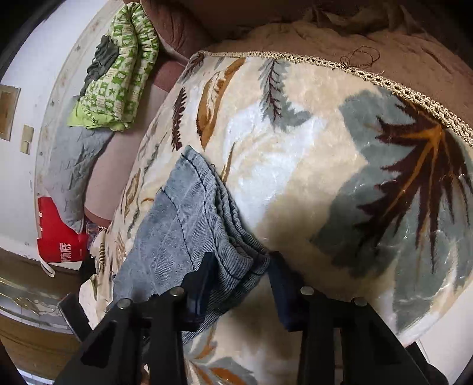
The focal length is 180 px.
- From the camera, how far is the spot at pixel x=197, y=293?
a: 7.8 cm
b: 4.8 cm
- a
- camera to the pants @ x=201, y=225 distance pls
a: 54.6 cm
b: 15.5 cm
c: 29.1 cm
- b
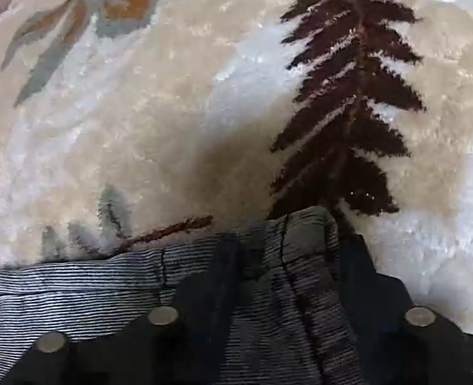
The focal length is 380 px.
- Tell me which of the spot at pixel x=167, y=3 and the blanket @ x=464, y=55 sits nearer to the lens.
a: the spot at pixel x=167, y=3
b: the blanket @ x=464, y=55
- b
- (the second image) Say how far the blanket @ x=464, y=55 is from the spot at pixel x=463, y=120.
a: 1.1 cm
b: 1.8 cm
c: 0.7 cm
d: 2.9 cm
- d
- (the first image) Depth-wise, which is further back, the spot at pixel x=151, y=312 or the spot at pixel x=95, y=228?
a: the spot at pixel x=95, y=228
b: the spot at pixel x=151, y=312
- a
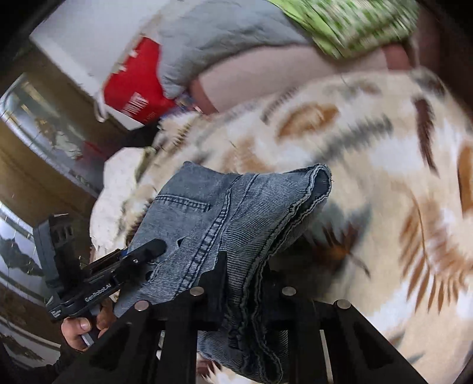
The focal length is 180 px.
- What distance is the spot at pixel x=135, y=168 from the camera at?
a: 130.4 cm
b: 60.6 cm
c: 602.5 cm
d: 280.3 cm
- b
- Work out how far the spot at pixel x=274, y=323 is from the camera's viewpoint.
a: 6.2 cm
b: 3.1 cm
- a
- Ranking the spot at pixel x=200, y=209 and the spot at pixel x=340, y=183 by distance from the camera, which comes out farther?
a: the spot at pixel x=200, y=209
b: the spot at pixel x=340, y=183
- b
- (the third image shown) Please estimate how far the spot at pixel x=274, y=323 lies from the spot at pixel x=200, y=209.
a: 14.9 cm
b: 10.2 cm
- a
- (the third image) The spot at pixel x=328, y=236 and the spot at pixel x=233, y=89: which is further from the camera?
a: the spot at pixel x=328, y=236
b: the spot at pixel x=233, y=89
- b
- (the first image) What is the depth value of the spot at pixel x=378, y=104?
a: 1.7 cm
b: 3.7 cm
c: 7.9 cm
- c
